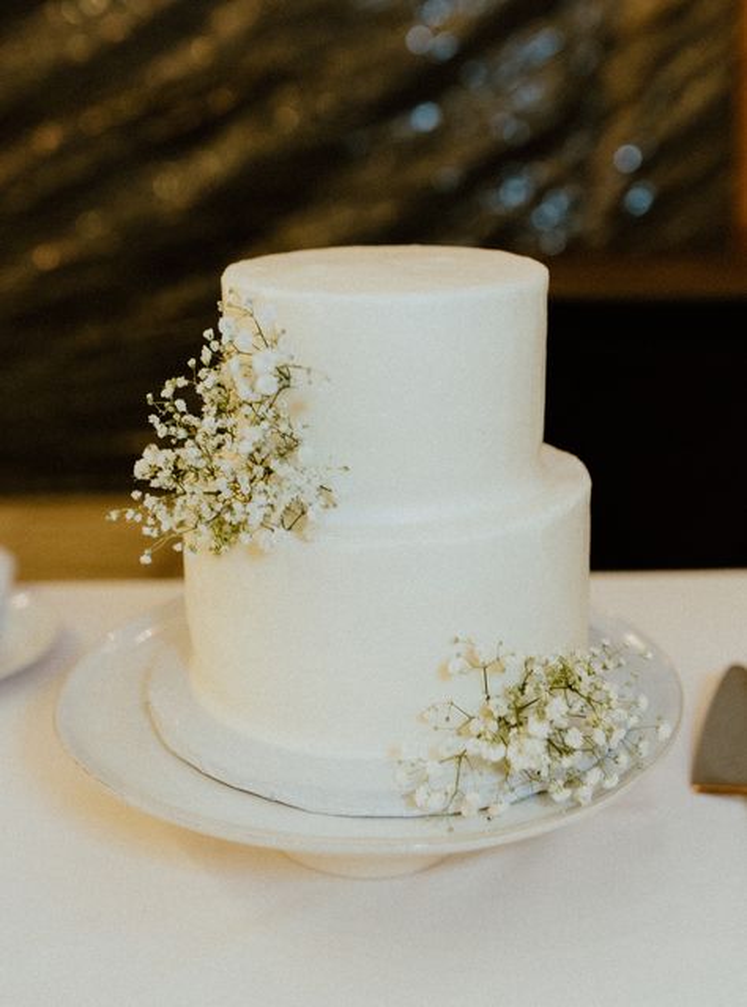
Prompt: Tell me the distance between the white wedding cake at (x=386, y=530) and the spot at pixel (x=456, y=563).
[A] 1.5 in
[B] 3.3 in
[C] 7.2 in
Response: [A] 1.5 in

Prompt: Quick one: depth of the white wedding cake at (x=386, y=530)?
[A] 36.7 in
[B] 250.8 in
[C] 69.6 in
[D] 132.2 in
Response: [A] 36.7 in

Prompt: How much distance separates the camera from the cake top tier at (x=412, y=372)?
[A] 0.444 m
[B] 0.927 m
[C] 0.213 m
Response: [B] 0.927 m

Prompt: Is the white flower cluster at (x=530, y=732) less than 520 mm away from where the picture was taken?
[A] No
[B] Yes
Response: [A] No

